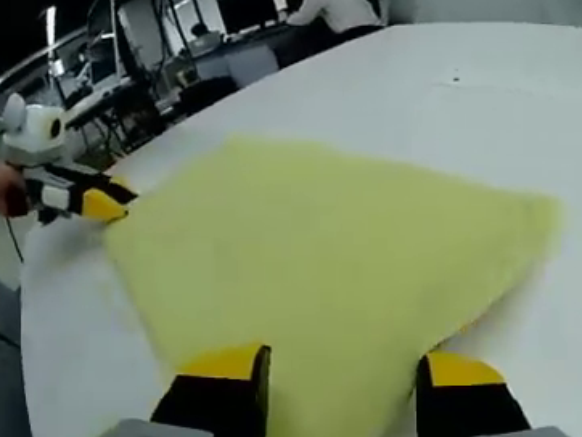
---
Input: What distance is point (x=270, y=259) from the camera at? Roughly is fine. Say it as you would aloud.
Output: Two hundred sixteen millimetres
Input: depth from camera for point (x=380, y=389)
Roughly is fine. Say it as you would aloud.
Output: One hundred twenty-one millimetres
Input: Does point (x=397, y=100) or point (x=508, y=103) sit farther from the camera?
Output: Point (x=397, y=100)
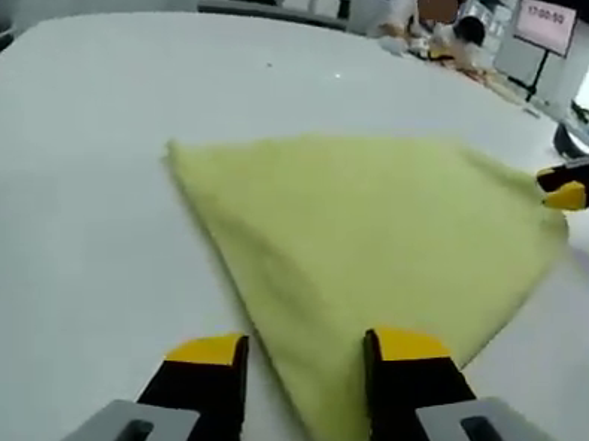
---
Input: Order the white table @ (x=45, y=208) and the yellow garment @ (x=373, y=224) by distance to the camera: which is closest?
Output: The white table
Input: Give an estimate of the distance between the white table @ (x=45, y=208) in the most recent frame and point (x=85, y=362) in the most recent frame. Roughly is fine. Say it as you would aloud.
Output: One hundred five millimetres
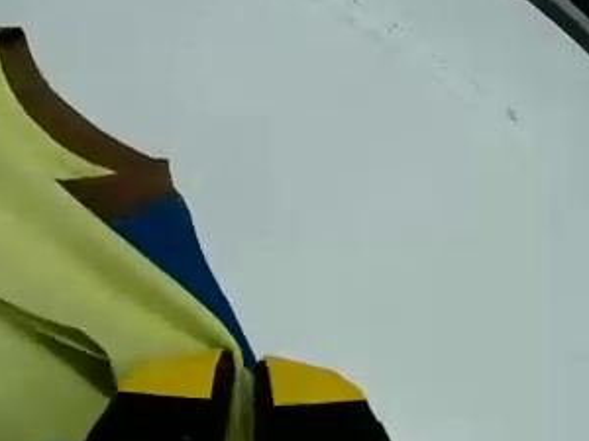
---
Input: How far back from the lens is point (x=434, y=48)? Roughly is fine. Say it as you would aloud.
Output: Three hundred thirty-six millimetres
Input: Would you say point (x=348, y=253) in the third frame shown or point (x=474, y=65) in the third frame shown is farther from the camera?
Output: Point (x=474, y=65) in the third frame shown
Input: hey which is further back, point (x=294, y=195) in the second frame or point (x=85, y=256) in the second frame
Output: Point (x=294, y=195) in the second frame
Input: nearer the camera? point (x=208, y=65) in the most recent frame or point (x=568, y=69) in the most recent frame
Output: Point (x=208, y=65) in the most recent frame
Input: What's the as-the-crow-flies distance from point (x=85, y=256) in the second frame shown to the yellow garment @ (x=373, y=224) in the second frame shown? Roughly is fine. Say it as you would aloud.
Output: One hundred seventy-eight millimetres
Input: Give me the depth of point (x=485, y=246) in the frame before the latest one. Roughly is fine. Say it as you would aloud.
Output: Two hundred twenty-one millimetres
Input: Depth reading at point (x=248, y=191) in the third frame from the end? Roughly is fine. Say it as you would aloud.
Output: Three hundred three millimetres
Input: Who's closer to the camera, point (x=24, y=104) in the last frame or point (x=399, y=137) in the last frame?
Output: Point (x=24, y=104) in the last frame
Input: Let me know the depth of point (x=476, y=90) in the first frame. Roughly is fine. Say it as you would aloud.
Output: Three hundred forty-nine millimetres
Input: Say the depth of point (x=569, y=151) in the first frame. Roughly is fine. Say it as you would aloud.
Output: Two hundred two millimetres
